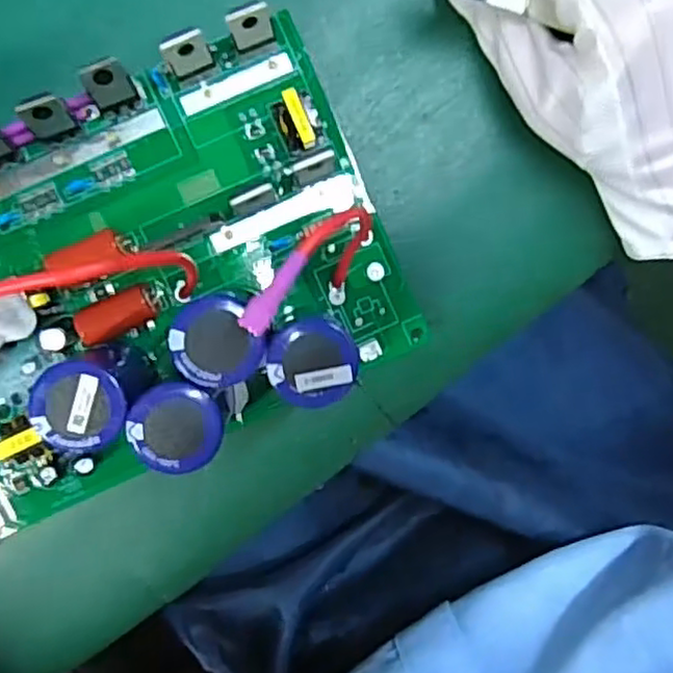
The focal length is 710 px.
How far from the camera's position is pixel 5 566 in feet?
0.969

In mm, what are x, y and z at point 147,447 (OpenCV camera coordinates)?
(-60, 35, 230)

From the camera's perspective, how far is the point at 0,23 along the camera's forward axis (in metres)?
0.265

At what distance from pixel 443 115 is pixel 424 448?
155 millimetres

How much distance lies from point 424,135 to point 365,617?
0.807 ft

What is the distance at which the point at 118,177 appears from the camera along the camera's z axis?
0.886ft

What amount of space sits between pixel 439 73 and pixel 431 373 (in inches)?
4.80

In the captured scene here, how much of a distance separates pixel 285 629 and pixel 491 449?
0.461ft

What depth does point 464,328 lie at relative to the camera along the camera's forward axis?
0.297 meters

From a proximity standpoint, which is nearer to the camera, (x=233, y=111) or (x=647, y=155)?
(x=647, y=155)

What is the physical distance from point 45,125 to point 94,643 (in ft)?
0.705

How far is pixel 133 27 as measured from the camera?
10.40 inches

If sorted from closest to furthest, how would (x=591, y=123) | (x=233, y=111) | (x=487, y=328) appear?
(x=591, y=123)
(x=233, y=111)
(x=487, y=328)

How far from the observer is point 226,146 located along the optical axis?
270 millimetres

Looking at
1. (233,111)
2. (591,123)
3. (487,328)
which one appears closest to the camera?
(591,123)

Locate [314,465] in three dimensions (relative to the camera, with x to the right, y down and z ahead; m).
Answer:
(-0.009, 0.054, 0.300)

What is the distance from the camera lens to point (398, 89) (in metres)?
0.279

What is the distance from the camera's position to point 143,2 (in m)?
0.263

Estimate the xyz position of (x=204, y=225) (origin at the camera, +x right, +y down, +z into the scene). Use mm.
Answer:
(-50, -43, 274)

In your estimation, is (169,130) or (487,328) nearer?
(169,130)

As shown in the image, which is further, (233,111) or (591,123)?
(233,111)

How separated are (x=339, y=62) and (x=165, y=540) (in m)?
0.206

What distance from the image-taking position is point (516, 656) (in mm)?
295
